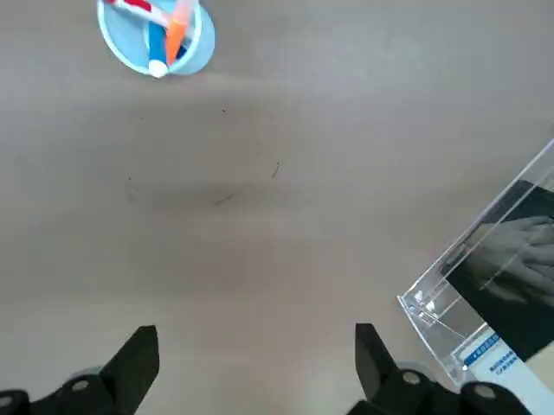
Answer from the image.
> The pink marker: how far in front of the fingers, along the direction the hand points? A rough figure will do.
18 centimetres or so.
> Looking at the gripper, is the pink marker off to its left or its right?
The answer is left.
